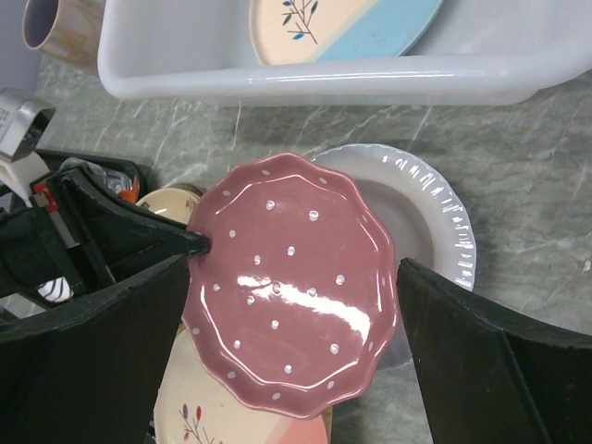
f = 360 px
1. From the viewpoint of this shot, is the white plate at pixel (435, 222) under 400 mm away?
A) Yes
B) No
A)
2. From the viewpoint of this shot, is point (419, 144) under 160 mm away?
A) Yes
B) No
B)
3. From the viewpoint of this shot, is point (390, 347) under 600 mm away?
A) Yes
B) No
A)
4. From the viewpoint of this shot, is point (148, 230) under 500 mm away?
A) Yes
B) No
A)
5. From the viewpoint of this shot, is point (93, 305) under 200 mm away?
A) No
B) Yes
B)
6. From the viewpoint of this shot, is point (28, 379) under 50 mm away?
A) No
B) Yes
A)
